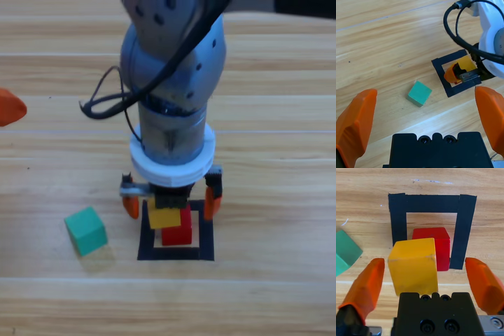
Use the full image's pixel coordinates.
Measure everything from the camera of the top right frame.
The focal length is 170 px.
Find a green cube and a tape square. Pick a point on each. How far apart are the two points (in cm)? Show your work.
Green cube: pixel (419, 94), depth ≈ 36.4 cm
Tape square: pixel (442, 74), depth ≈ 42.8 cm
Difference in the image plane ≈ 7.4 cm
Depth difference = 42.8 - 36.4 = 6.4 cm
Total distance = sqrt(difference in the image plane^2 + depth difference^2) = sqrt(7.4^2 + 6.4^2) = 9.8 cm
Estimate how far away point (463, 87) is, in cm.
42.8
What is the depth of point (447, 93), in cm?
41.7
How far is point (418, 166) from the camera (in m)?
0.07
